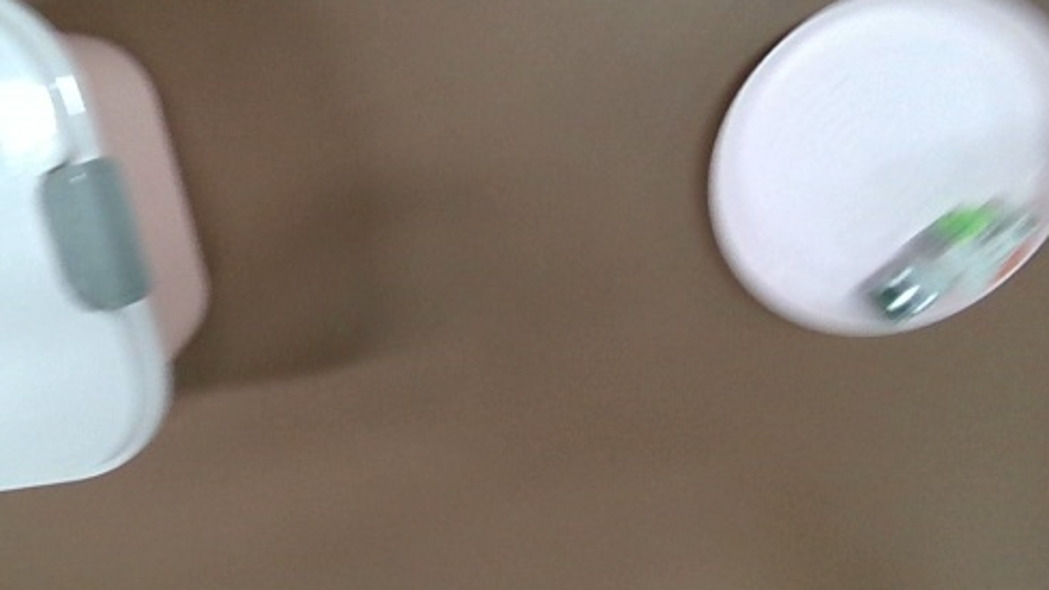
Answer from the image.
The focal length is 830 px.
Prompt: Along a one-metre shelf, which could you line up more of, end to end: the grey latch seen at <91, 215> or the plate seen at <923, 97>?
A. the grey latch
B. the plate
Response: A

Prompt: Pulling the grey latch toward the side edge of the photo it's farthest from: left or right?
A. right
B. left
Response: A

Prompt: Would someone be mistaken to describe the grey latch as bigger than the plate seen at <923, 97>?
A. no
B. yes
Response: B

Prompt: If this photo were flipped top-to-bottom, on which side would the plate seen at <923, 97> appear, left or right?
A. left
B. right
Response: B

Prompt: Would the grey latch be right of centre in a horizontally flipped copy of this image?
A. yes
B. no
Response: A

